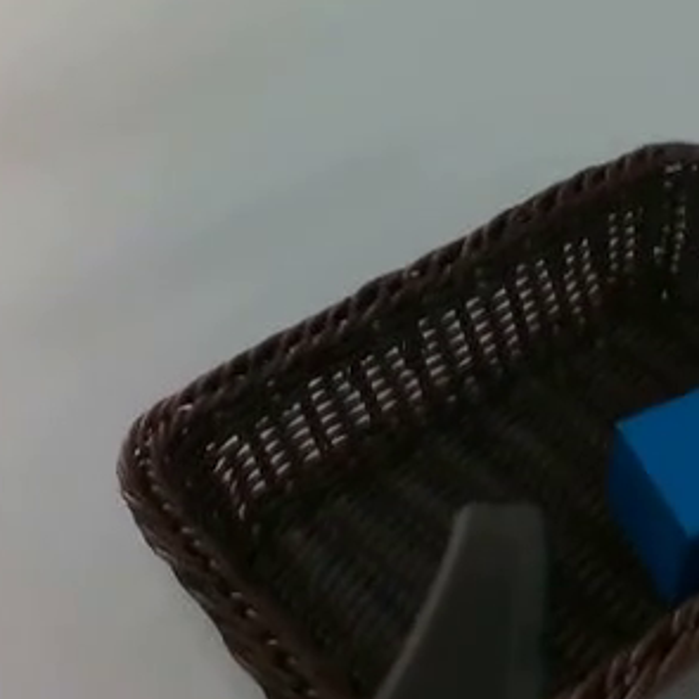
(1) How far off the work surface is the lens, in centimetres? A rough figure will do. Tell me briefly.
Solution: The camera is at 46 cm.
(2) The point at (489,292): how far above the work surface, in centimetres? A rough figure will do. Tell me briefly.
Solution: It's 5 cm up.
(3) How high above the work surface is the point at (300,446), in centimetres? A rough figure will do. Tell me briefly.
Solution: It's 3 cm up.
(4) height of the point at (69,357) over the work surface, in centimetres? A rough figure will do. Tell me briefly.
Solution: Its height is 0 cm.
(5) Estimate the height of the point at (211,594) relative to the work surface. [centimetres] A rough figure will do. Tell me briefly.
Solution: It's 7 cm up.
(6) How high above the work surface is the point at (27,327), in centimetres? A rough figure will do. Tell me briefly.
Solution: It's 0 cm up.
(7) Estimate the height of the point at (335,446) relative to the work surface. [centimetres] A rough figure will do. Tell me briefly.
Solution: It's 2 cm up.
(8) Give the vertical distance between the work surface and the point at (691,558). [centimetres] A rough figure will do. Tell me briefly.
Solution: Its height is 5 cm.
